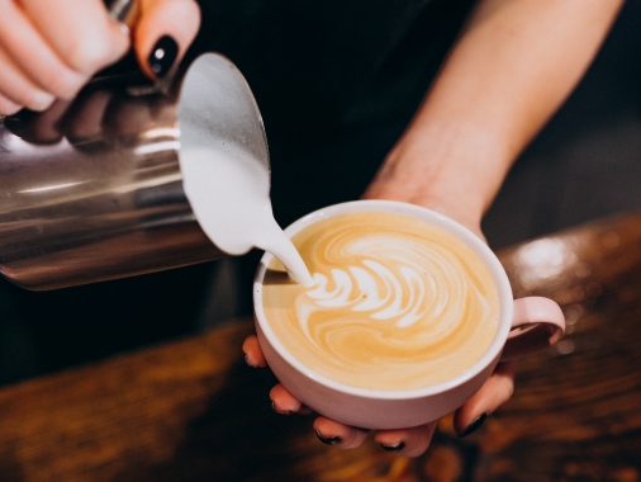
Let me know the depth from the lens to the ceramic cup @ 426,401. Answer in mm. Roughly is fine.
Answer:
Close to 327 mm.
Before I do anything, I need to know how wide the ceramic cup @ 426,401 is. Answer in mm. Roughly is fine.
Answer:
About 124 mm.
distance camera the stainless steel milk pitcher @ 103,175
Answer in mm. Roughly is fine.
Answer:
308 mm or so.
